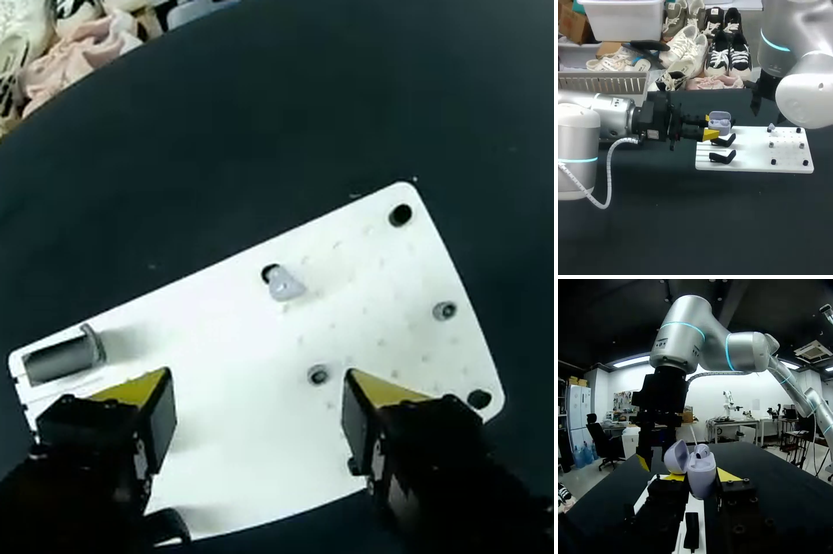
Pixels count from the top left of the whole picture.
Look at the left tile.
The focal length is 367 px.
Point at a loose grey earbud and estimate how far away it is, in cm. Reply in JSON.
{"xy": [285, 282], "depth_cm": 17.0}
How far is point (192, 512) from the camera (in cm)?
17.8
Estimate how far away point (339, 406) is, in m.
0.186
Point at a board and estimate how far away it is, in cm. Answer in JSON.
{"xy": [218, 406], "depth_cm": 19.2}
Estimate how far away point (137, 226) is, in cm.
22.8
